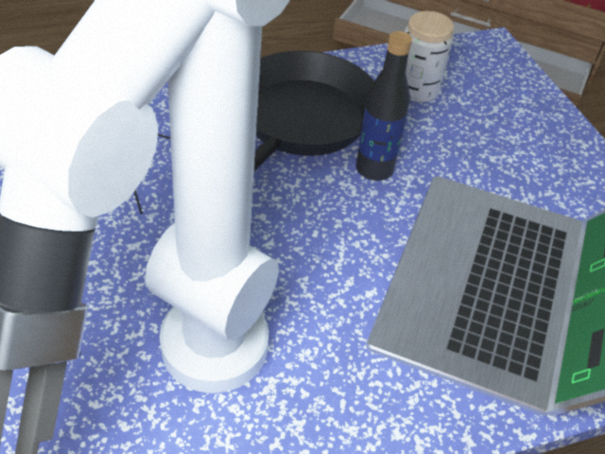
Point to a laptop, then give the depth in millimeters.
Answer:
(543, 296), 971 millimeters

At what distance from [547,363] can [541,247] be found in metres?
0.19

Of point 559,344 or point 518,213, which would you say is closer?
point 559,344

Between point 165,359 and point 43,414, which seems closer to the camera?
point 43,414

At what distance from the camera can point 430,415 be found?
0.85 m

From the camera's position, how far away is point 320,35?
251.3cm

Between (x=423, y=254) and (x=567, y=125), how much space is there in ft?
1.37

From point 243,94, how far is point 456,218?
54.6 cm

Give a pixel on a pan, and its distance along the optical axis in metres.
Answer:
[308,104], 1.220 metres

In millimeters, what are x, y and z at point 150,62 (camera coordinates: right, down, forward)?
(-108, -117, 522)

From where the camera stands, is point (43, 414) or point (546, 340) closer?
point (43, 414)

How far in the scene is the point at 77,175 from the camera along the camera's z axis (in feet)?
1.71

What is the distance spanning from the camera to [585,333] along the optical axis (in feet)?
2.93

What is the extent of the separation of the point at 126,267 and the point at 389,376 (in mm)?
370

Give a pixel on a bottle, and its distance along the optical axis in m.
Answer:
[386,113], 1.018 m

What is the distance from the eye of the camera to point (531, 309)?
0.95 metres

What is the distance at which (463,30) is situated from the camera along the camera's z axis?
8.283 feet

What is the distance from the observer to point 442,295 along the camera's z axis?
960 millimetres

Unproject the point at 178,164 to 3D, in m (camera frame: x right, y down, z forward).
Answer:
(-0.109, -0.055, 0.646)

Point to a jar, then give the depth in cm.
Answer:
[427, 54], 117.3 cm

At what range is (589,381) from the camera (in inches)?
32.76
